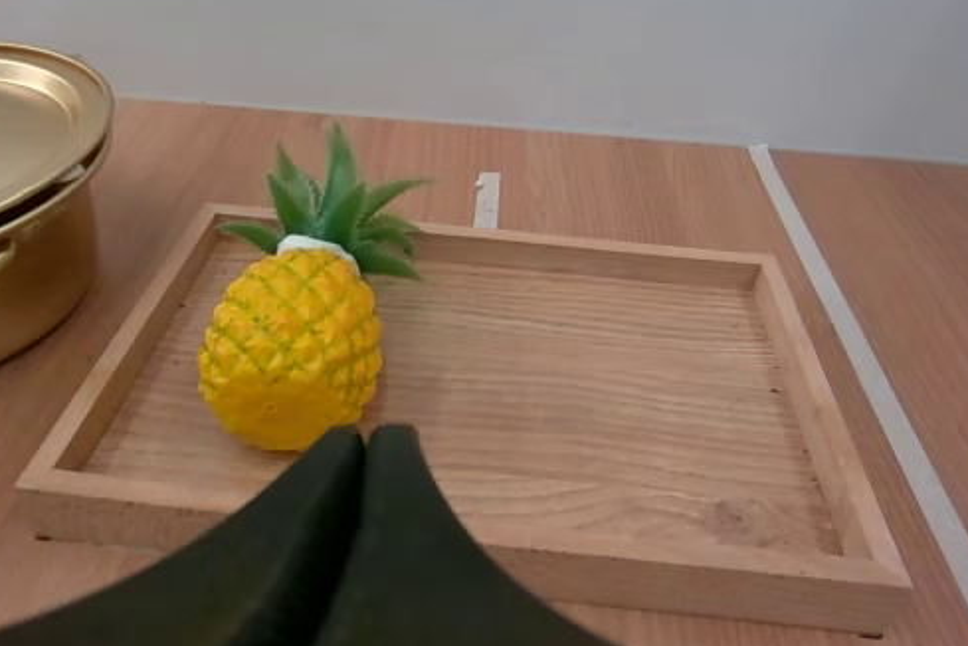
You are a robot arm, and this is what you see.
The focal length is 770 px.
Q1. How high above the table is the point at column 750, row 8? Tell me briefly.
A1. It's 9 cm up.

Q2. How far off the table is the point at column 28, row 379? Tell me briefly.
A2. Its height is 0 cm.

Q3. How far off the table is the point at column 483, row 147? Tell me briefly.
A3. It's 0 cm up.

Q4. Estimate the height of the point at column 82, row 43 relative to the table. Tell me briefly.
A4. It's 3 cm up.

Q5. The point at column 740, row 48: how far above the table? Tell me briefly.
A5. Its height is 6 cm.

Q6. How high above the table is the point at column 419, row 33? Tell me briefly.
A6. It's 6 cm up.

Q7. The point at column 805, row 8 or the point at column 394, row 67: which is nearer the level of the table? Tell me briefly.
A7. It's the point at column 394, row 67.

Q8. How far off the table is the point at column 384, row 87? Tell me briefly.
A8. It's 2 cm up.

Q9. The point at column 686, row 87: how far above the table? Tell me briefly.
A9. Its height is 4 cm.

